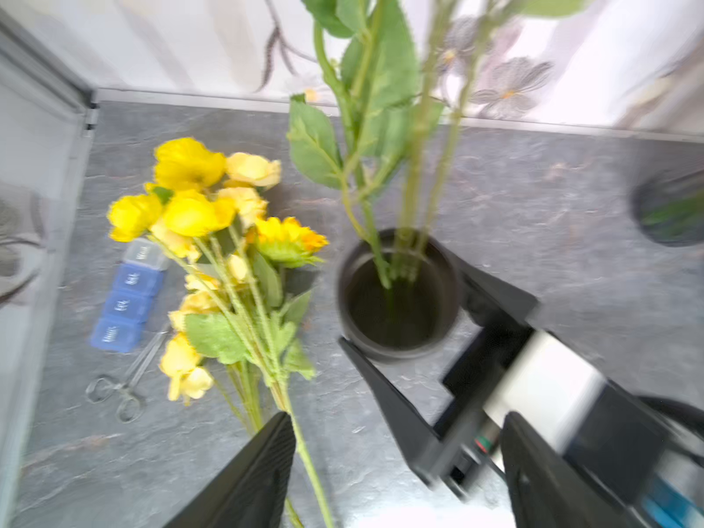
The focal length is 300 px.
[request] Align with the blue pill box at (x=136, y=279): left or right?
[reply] left
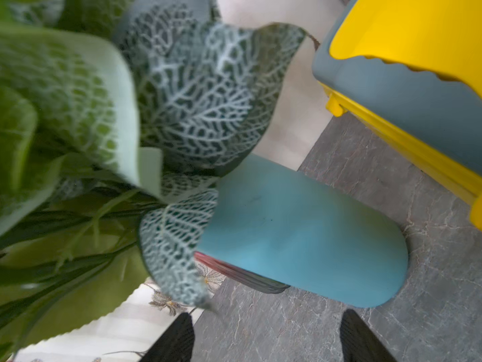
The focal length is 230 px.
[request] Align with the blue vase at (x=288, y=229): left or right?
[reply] right
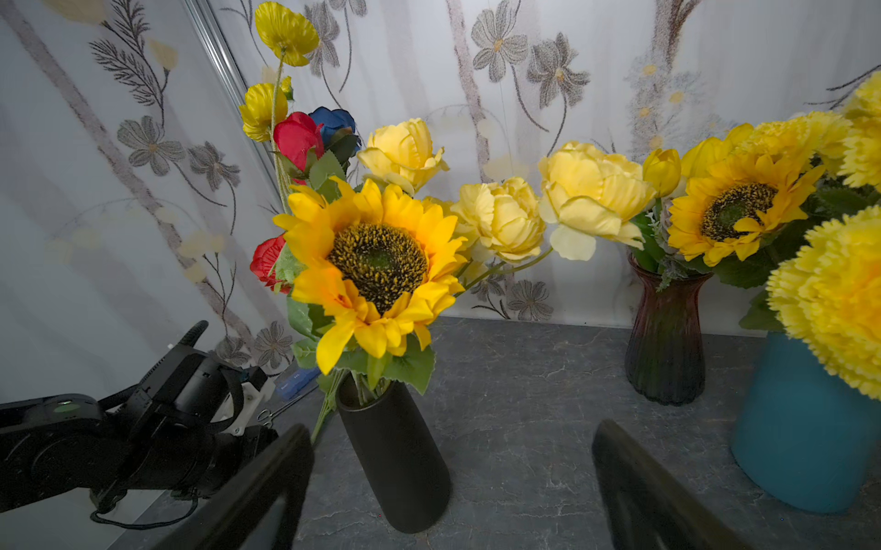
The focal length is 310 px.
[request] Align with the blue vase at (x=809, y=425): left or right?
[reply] right
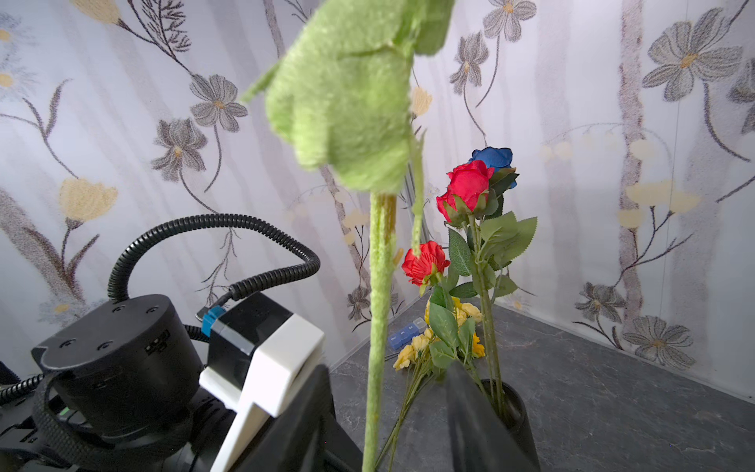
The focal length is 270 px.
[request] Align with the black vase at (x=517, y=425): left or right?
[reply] right
